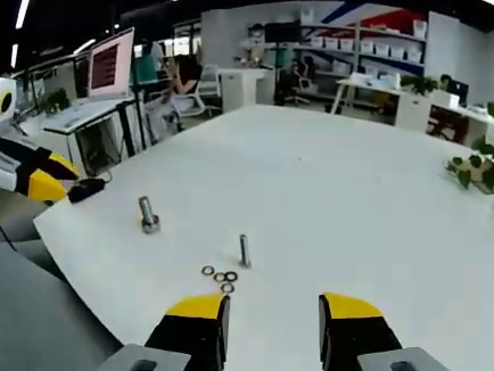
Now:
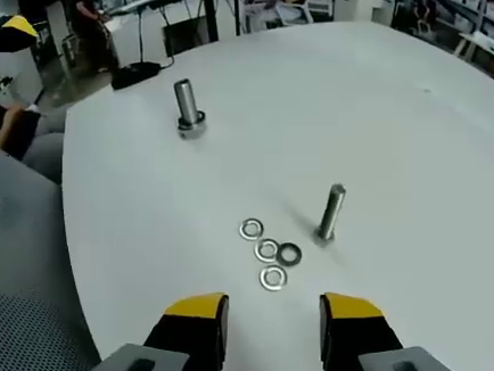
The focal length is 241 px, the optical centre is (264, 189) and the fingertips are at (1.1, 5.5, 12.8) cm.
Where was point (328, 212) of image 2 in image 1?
[243, 250]
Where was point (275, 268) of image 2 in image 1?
[226, 284]
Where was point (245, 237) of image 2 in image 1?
[205, 275]
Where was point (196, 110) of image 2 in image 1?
[152, 215]
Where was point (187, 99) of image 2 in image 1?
[147, 209]
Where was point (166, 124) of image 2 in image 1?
[131, 226]
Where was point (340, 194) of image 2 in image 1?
[245, 238]
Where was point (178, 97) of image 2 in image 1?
[141, 209]
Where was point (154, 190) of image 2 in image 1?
[142, 266]
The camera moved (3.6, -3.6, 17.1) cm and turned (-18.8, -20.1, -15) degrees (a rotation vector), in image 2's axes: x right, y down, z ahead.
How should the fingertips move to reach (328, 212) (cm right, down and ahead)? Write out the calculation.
In image 1: (243, 250)
Lens distortion: small
Corrected for the turn = (243, 250) rotated by (18.8, 20.1, 15) degrees = (323, 174)
Parallax in y = 174 - 212 = -38 px
Pixels from centre = 174 - 189 = -15 px
Depth = (focal length × move down - pixels from centre × move ahead) / parallax = (241 × (-3.6) - (-15) × 17.1) / (-38) = (-867.6 - (-256.5)) / (-38) = -611.1 / (-38) = 16.1 cm
Right of the camera = (x - centre x) × depth / focal length = (328 - 264) × 16.1 / 241 = 4.3 cm
Down from the camera = (y - centre y) × depth / focal length = (212 - 189) × 16.1 / 241 = 1.5 cm
Offset = (right, down, depth) - fingertips = (4.3, 1.5, 16.1) - (1.1, 5.5, 12.8) = (3.2, -4.0, 3.3) cm
Between the fingers? no
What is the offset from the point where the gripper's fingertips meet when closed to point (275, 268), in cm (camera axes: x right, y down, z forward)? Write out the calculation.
In image 1: (226, 284)
Lens distortion: too large to triangulate
Depth ≈ 16.7 cm
Right of the camera ≈ 0.8 cm
Down from the camera ≈ 5.7 cm
Offset = (right, down, depth) - fingertips = (0.8, 5.7, 16.7) - (1.1, 5.5, 12.8) = (-0.3, 0.2, 3.9) cm
Between the fingers? no
